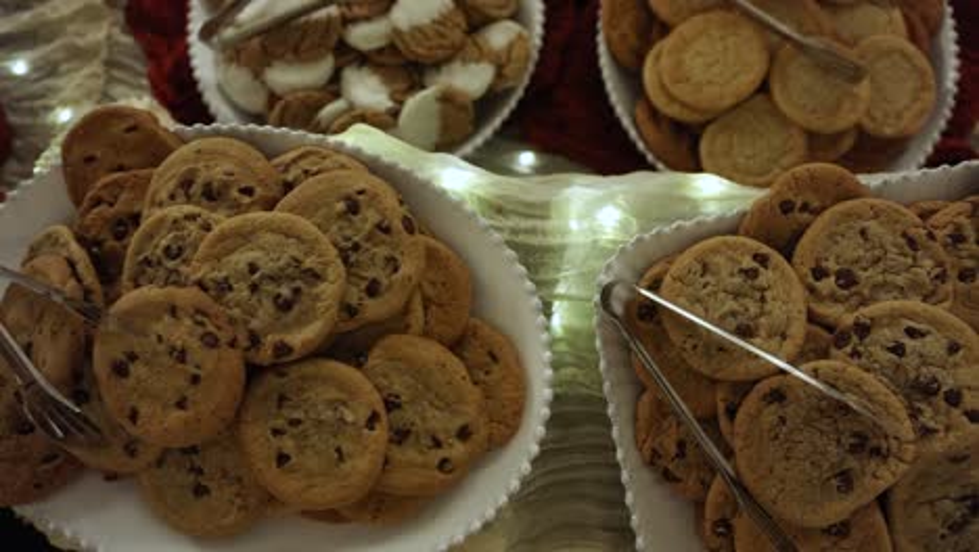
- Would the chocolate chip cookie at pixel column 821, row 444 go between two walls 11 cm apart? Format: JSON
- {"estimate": true}
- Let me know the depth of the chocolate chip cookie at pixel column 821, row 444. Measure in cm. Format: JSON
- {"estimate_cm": 64.3}
